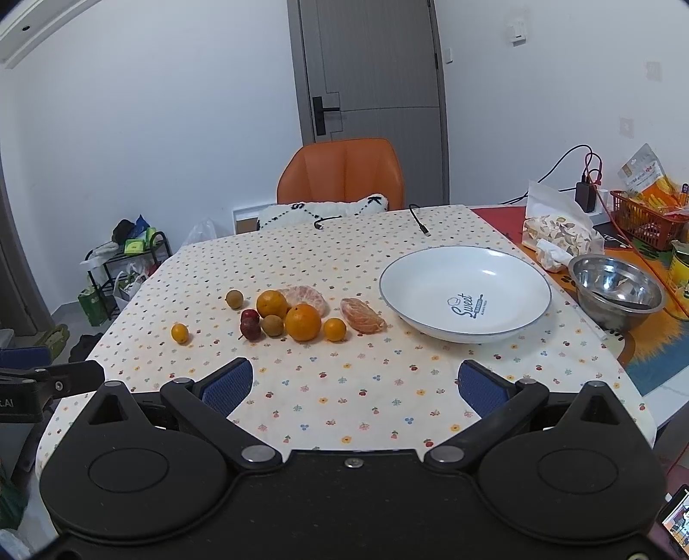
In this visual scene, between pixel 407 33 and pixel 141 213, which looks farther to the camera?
pixel 141 213

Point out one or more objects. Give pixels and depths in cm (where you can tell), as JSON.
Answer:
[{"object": "steel bowl", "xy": [617, 293], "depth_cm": 33.7}, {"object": "orange chair", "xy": [340, 172], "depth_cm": 116.5}, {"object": "red basket", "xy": [646, 216]}, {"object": "empty white plate", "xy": [465, 293], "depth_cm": 40.3}]

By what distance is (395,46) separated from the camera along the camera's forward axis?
5.036 ft

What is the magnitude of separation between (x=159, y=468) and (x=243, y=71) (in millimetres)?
2036

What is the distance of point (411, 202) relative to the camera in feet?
6.64

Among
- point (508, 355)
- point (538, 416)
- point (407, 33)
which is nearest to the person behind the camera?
point (538, 416)

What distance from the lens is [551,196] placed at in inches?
17.67

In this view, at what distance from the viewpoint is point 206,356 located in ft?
1.15

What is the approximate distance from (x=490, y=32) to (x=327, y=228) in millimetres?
1256

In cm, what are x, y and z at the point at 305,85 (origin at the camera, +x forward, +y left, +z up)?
(159.6, 28.4, 115.4)

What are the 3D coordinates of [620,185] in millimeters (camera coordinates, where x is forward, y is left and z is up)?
(607, -710, 262)

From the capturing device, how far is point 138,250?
1676 millimetres

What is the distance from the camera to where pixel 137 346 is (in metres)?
0.37

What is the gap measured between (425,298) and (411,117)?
1.73 metres

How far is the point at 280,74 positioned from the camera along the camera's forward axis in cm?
155.2

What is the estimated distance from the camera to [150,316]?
0.44 meters

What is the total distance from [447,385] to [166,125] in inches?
82.05
